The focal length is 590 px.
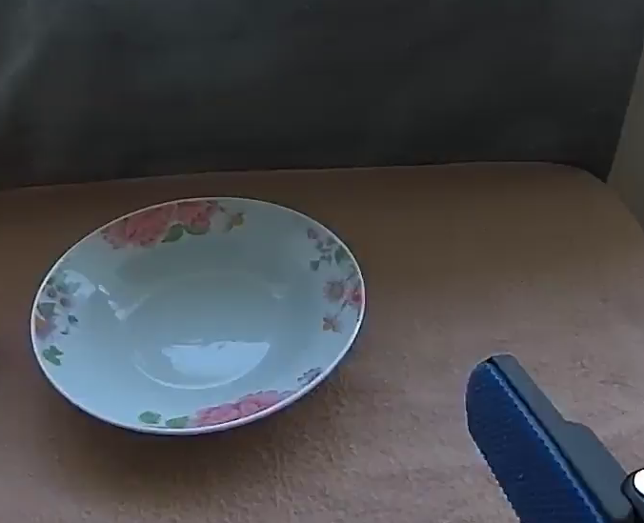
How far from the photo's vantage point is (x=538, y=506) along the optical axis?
0.085 m

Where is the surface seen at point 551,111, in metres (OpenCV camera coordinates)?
(0.180, -0.109, 0.419)

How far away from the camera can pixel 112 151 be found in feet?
1.320

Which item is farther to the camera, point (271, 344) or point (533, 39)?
point (533, 39)

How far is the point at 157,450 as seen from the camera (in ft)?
0.869

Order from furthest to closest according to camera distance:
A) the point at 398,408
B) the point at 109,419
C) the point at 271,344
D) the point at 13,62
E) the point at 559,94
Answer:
the point at 559,94
the point at 13,62
the point at 271,344
the point at 398,408
the point at 109,419

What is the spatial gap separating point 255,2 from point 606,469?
344 millimetres

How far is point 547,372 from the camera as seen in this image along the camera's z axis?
303mm

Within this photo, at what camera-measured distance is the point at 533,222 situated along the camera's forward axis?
0.403 meters

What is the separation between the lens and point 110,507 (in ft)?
0.776

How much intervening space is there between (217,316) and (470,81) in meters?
0.240

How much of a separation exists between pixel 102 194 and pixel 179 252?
0.323ft

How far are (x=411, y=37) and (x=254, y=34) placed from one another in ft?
0.348

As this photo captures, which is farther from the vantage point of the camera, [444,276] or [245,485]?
[444,276]

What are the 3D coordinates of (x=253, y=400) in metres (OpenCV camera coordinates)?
(-0.030, 0.065, 0.265)

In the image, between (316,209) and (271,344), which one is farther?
(316,209)

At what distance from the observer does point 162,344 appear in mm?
315

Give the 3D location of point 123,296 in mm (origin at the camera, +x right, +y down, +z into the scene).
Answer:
(-117, 23, 336)

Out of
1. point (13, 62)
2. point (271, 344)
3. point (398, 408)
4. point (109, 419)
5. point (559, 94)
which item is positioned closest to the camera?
point (109, 419)

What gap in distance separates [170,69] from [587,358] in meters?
0.319

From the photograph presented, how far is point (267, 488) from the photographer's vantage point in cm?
25.1

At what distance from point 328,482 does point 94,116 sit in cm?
28.6

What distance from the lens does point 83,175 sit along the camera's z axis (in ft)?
1.348
